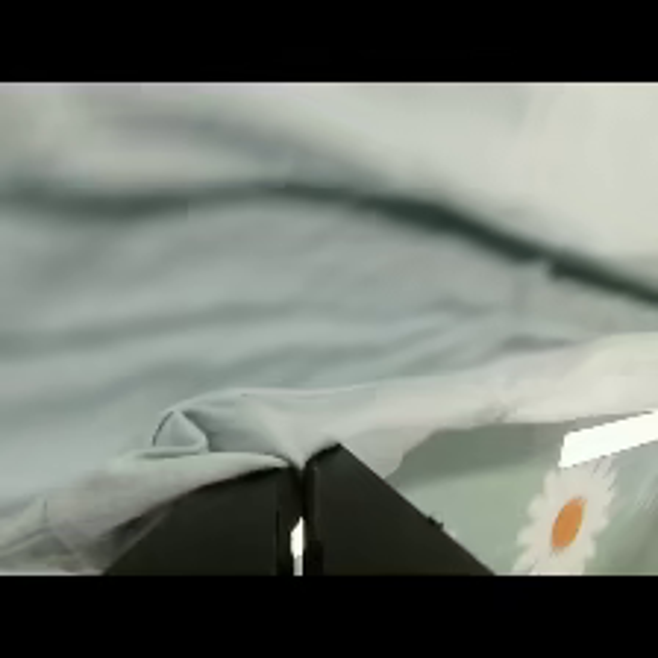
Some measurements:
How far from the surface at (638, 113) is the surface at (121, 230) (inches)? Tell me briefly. That's roughly 12.0 inches.
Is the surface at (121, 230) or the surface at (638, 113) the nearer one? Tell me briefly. The nearer one is the surface at (121, 230).
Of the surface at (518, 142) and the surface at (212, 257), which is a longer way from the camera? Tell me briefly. My answer is the surface at (518, 142).
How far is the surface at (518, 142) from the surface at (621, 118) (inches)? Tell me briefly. Looks like 3.4 inches.
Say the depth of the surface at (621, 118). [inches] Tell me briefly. The depth is 15.0 inches.
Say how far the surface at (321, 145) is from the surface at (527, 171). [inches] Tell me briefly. About 5.0 inches.
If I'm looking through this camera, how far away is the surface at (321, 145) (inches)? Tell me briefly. 10.6 inches.
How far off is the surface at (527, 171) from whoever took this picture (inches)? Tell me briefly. Somewhere near 13.6 inches.
